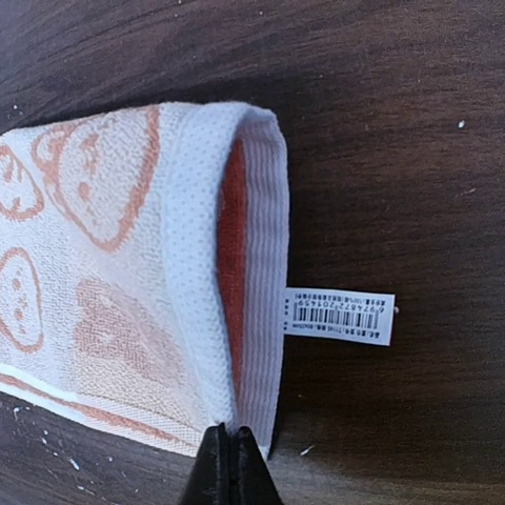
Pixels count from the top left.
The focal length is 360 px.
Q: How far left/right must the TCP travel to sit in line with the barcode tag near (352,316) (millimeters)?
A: Maybe 37 millimeters right.
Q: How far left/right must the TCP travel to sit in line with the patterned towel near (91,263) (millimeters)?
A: Maybe 49 millimeters left.
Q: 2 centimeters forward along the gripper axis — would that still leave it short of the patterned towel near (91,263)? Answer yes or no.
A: yes
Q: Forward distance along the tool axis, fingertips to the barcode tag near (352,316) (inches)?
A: That'd be 0.9 inches.
